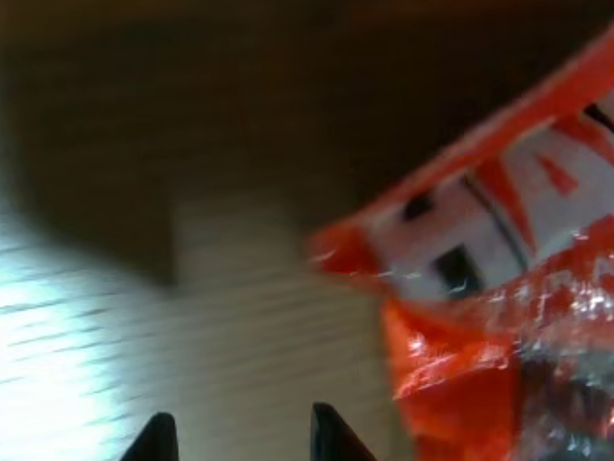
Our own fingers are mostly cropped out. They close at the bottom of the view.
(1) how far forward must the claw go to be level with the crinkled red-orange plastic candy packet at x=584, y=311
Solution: approximately 18 mm
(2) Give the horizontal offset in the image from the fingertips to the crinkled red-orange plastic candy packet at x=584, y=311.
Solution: 64 mm right
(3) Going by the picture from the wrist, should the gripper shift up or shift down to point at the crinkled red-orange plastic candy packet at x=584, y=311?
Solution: up
